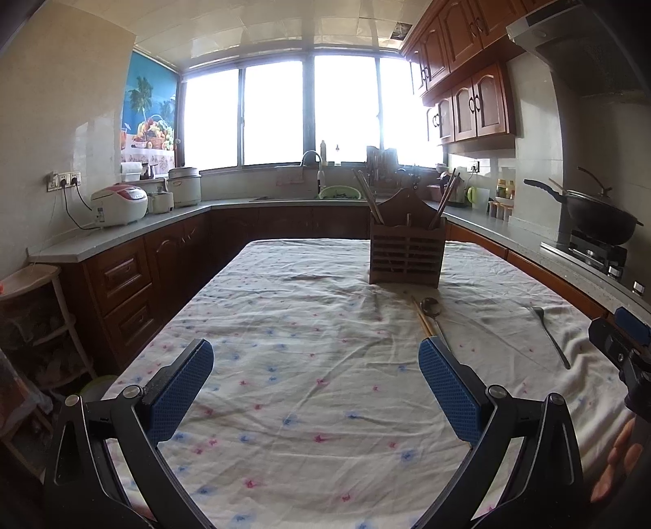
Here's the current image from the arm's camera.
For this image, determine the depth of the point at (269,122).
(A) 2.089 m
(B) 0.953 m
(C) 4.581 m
(A) 2.089 m

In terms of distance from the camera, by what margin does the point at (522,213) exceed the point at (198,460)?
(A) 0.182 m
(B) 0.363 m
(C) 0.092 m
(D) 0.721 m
(D) 0.721 m

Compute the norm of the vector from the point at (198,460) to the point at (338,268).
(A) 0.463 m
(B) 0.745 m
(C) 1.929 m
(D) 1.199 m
(A) 0.463 m

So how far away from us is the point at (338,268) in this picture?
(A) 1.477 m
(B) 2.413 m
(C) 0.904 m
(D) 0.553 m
(D) 0.553 m

